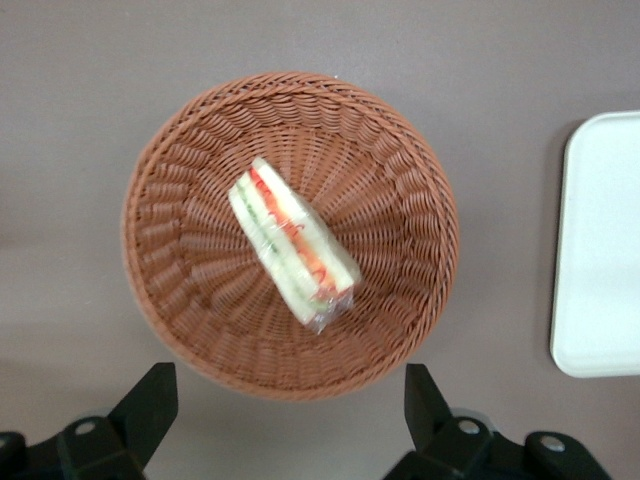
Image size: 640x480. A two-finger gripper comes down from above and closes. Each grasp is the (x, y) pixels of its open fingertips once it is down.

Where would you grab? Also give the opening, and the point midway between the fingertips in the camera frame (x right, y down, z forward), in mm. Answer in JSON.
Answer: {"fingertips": [[261, 300], [340, 217]], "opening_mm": 89, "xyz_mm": [-17, 11, 293]}

